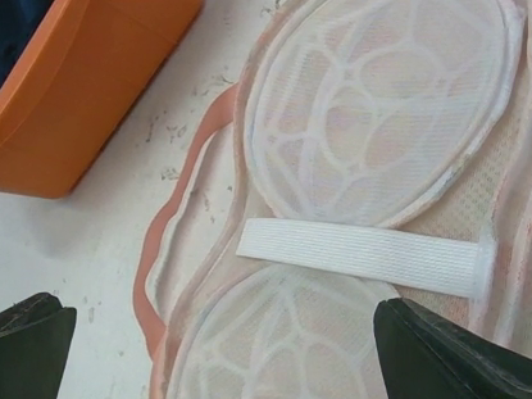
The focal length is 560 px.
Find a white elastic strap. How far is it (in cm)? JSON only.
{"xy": [426, 263], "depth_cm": 23.3}
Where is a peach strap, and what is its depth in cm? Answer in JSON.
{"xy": [218, 113], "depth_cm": 37.0}
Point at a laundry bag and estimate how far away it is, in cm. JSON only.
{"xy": [505, 162], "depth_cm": 22.3}
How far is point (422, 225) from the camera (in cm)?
24.2
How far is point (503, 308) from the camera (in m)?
0.217
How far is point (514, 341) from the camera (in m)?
0.222
